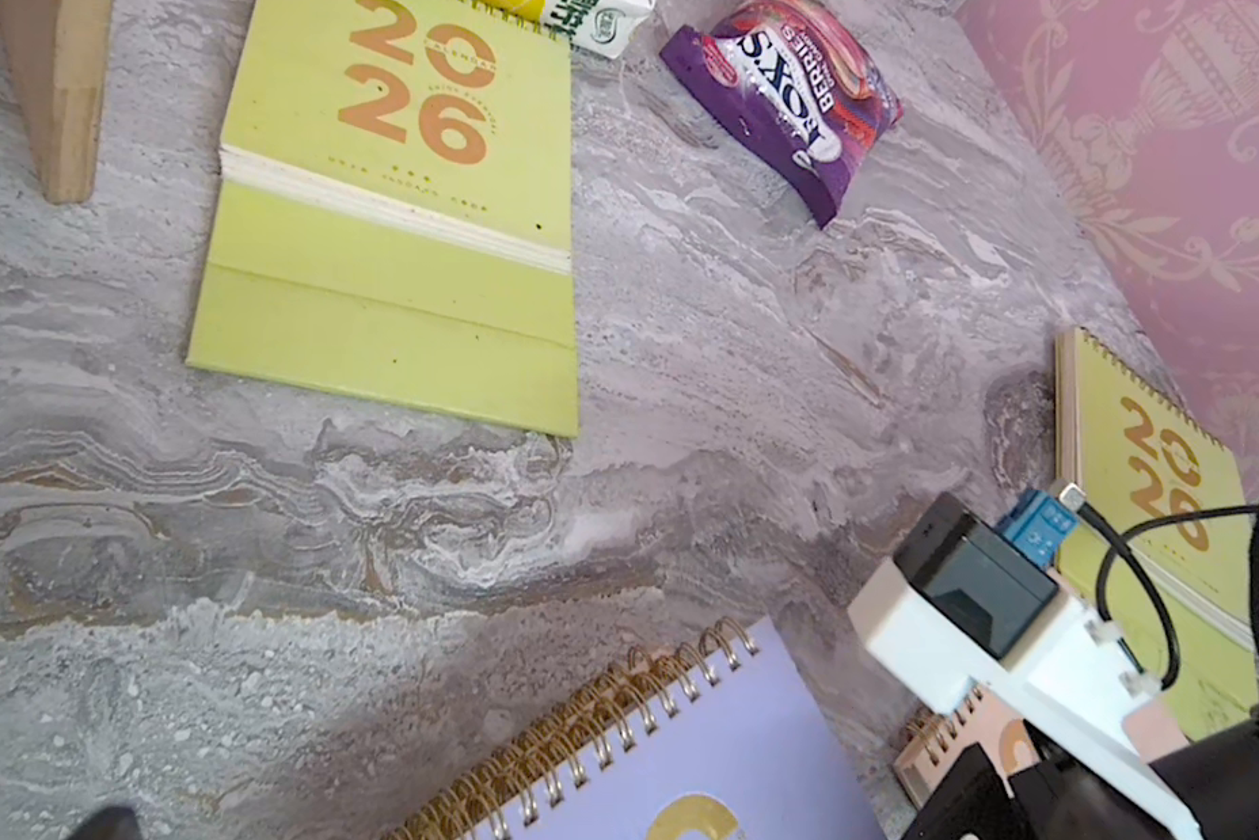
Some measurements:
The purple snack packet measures 111mm across.
